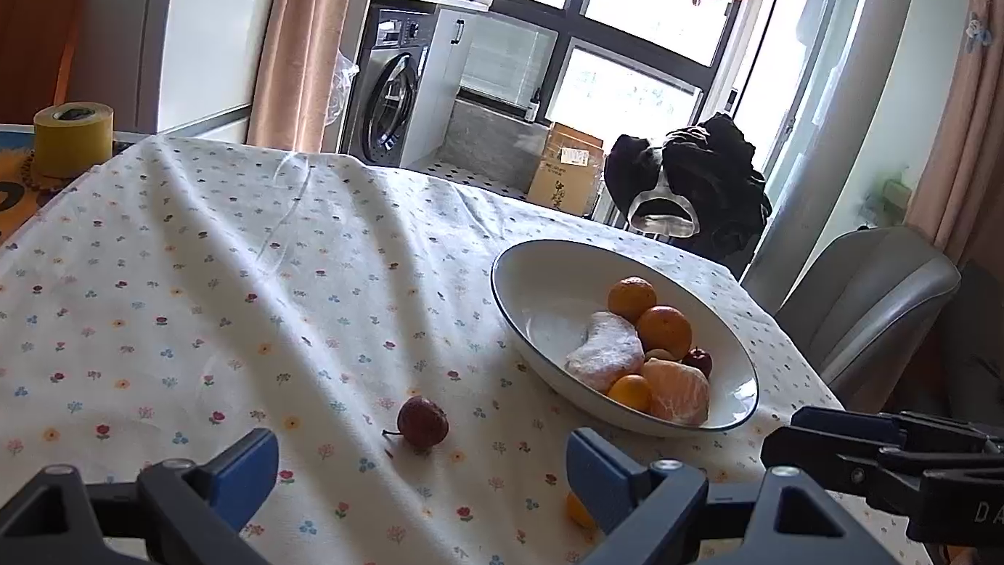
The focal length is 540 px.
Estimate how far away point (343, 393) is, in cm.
27.3
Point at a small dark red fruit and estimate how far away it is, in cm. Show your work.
Pixel: (422, 421)
Endpoints: (402, 405), (440, 443)
Size in pixels = sqrt((440 - 402)^2 + (443 - 405)^2) = 54 px
True size ≈ 2.7 cm
Distance from the camera = focal length * true size / size in pixels = 540 * 2.7 / 54 = 27.0 cm
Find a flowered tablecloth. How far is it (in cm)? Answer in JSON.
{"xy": [199, 288], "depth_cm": 31.8}
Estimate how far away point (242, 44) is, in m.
1.03
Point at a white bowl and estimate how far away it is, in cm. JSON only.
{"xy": [525, 266], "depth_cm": 39.1}
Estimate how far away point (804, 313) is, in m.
1.12
